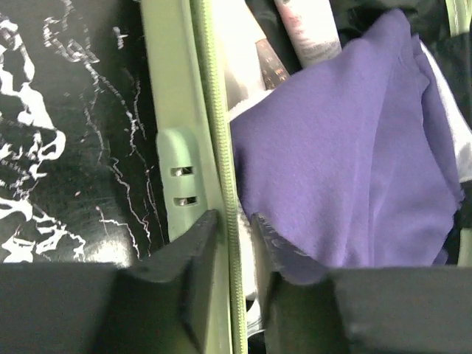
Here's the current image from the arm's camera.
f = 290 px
Q: Swiping the white bottle @ [307, 18] toward the gripper: right or left, from the camera's view?
A: Left.
Q: A crop window starts centred on the image; to bring it closer to the white bottle @ [307, 18], should it slide left or right?
A: Right.
